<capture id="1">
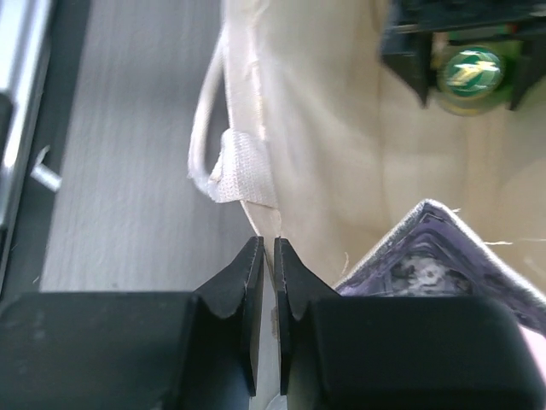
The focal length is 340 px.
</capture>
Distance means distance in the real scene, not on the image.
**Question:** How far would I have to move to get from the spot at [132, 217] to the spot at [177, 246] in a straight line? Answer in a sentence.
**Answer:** The segment joining the spot at [132, 217] and the spot at [177, 246] has a length of 53 mm.

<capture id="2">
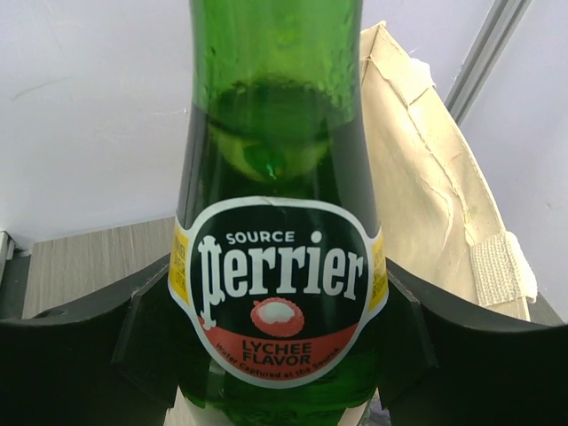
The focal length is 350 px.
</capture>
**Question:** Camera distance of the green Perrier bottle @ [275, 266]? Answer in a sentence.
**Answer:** The green Perrier bottle @ [275, 266] sits 72 mm from the camera.

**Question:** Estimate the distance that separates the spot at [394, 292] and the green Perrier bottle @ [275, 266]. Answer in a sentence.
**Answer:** Between the spot at [394, 292] and the green Perrier bottle @ [275, 266], the distance is 41 mm.

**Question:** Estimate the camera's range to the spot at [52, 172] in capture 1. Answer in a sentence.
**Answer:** The z-distance from the camera to the spot at [52, 172] in capture 1 is 334 mm.

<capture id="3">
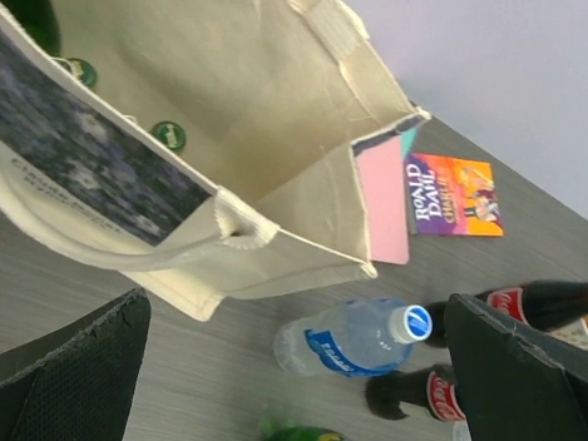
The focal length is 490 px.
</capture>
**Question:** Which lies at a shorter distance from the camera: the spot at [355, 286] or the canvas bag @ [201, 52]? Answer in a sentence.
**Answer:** Checking the spot at [355, 286] against the canvas bag @ [201, 52], the one with less depth is the canvas bag @ [201, 52].

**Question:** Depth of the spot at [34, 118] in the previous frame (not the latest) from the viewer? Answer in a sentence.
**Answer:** The z-distance from the camera to the spot at [34, 118] in the previous frame (not the latest) is 392 mm.

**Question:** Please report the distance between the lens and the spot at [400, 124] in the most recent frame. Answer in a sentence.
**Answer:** The depth of the spot at [400, 124] in the most recent frame is 320 mm.

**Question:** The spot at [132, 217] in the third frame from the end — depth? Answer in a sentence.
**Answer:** The estimated depth of the spot at [132, 217] in the third frame from the end from the camera is 335 mm.

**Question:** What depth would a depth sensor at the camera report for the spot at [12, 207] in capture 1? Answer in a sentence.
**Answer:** From the lens, the spot at [12, 207] in capture 1 is about 315 mm away.

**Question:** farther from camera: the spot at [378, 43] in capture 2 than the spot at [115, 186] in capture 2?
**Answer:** No.

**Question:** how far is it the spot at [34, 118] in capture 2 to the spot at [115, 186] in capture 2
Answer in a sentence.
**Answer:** A string stretched from the spot at [34, 118] in capture 2 to the spot at [115, 186] in capture 2 would measure 133 mm.

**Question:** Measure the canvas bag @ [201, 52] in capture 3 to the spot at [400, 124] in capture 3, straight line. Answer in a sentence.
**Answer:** The canvas bag @ [201, 52] in capture 3 and the spot at [400, 124] in capture 3 sit about 189 mm from each other.

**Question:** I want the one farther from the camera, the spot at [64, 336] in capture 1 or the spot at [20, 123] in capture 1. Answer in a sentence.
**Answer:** Comparing the spot at [64, 336] in capture 1 with the spot at [20, 123] in capture 1, the object at greater depth is the spot at [20, 123] in capture 1.

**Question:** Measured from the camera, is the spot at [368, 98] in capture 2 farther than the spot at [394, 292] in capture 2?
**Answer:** Yes.

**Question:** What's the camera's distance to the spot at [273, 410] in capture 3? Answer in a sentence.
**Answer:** The camera is separated from the spot at [273, 410] in capture 3 by 531 mm.

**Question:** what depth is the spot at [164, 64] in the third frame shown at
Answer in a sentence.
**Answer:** The spot at [164, 64] in the third frame shown lies at roughly 448 mm from the camera.

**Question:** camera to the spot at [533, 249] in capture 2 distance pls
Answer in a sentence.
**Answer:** The distance between the lens and the spot at [533, 249] in capture 2 is 507 mm.

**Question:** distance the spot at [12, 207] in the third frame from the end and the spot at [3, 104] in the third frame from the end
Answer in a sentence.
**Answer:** Between the spot at [12, 207] in the third frame from the end and the spot at [3, 104] in the third frame from the end, the distance is 98 mm.

